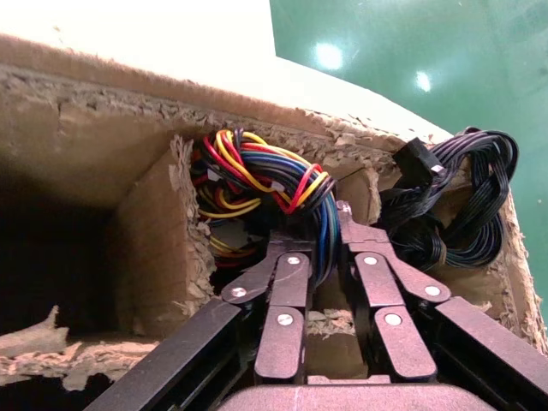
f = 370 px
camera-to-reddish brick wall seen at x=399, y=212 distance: Not visible
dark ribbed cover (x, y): Not in view
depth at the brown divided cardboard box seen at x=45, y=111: 12.9 cm
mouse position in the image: No mouse visible
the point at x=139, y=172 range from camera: 17.4 cm
